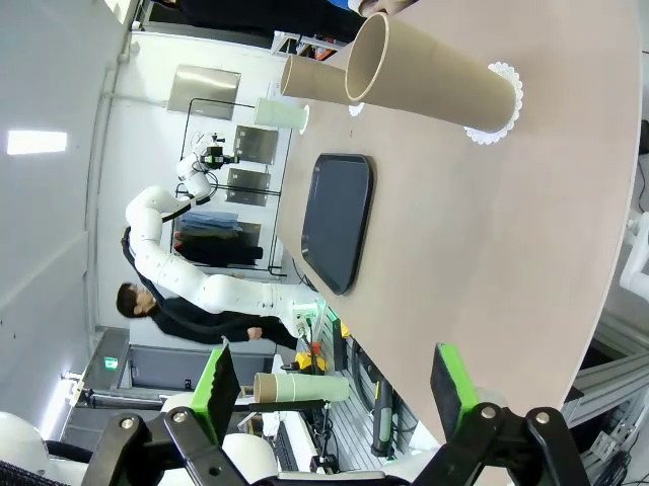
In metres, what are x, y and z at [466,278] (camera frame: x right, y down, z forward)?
(0.152, 0.029, 0.381)

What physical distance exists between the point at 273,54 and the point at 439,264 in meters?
4.28

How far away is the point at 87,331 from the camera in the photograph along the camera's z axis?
13.261 feet

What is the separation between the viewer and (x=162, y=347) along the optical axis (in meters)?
4.55

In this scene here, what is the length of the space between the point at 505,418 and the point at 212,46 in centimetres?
494.6

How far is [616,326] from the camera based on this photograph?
800 millimetres

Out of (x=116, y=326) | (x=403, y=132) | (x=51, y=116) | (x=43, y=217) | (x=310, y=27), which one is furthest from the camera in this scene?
(x=116, y=326)

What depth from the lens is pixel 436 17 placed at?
1.494 ft

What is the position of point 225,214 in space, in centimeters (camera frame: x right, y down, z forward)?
(-120.0, -45.4, 427.3)

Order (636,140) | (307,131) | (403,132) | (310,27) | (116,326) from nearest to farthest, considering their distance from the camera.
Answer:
(636,140) → (403,132) → (307,131) → (310,27) → (116,326)

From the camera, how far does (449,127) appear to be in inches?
16.82

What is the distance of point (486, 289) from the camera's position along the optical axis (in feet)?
1.15

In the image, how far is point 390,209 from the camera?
0.55m

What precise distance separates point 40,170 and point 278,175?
110.77 inches

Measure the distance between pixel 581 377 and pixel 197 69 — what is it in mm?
4728

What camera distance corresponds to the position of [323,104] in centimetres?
93.1

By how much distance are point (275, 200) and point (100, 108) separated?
249.5 cm

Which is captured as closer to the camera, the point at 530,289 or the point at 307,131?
the point at 530,289

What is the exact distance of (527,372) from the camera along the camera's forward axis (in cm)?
28.4

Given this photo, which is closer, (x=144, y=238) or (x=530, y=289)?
(x=530, y=289)

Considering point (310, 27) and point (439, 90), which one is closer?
point (439, 90)

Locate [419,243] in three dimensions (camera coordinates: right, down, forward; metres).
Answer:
(0.121, -0.011, 0.473)

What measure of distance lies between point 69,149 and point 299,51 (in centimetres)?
250.2
